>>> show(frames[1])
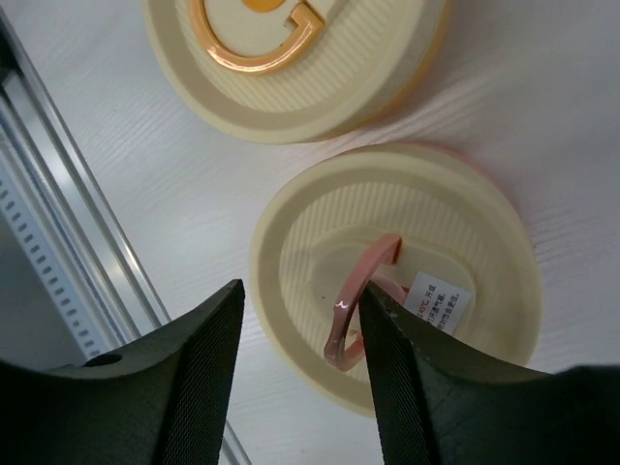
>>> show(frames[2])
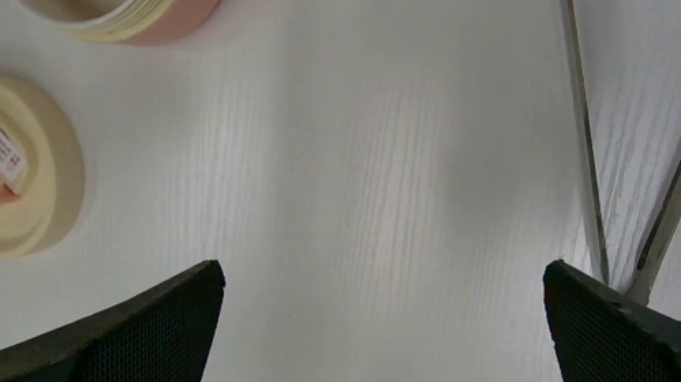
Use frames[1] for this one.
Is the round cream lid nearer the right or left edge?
Right.
